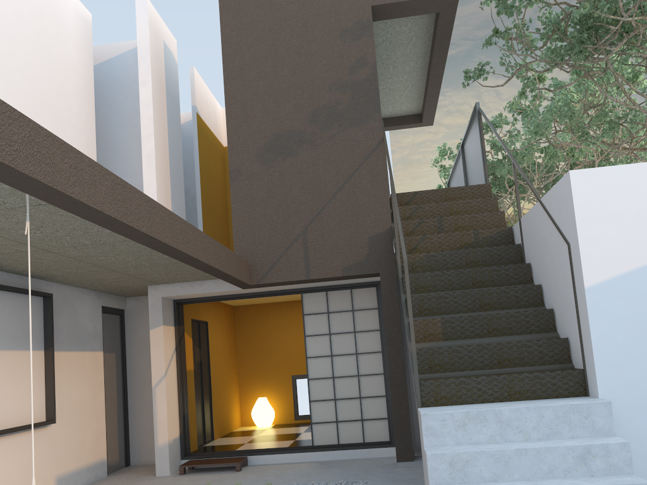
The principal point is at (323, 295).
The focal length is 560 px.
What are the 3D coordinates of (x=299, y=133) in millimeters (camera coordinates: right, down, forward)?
(-264, -1802, 6216)

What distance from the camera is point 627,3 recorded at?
544cm

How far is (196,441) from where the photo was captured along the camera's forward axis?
285 inches

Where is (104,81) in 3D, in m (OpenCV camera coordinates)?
(-3.06, -2.99, 7.79)

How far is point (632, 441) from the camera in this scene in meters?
3.53

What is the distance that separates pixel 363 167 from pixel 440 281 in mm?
1829

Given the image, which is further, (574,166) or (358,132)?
(574,166)

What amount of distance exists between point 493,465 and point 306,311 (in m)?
3.82

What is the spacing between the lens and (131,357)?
24.1 ft

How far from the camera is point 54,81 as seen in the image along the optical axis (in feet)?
20.2

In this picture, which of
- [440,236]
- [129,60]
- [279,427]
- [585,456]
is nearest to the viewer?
[585,456]

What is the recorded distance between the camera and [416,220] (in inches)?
226

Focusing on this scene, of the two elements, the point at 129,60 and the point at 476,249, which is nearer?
the point at 476,249

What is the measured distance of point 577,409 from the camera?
3429 mm

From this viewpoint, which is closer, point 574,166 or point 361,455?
point 361,455

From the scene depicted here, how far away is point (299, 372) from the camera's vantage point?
30.9ft

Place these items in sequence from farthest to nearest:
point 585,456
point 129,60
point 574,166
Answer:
point 574,166 → point 129,60 → point 585,456

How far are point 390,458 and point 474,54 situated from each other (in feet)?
52.3

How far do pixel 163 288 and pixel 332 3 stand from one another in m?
3.80

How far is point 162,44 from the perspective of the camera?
7303 millimetres

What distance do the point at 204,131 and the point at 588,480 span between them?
7580mm

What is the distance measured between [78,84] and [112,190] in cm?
447

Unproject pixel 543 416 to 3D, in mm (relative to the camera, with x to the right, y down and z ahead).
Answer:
(1357, 750, 3448)
